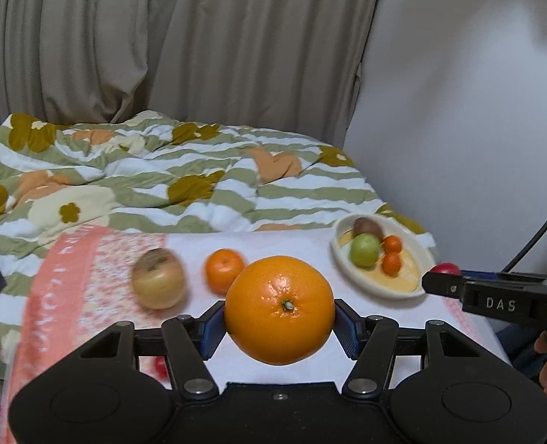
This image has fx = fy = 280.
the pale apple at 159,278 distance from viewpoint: 28 cm
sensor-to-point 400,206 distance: 112 cm
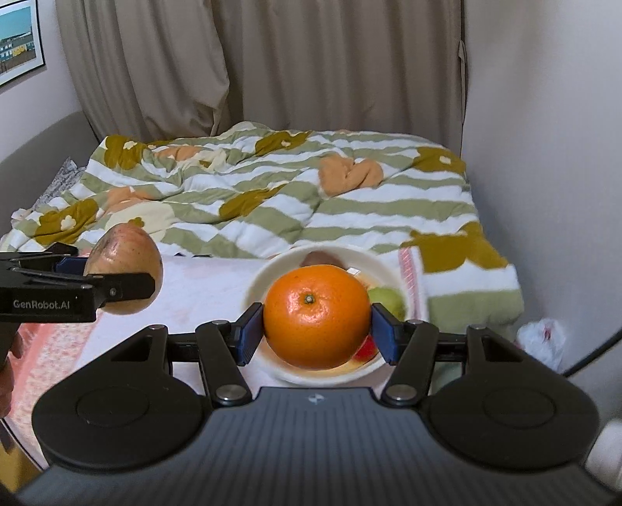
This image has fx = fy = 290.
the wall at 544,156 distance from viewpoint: 56 cm
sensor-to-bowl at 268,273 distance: 38 cm
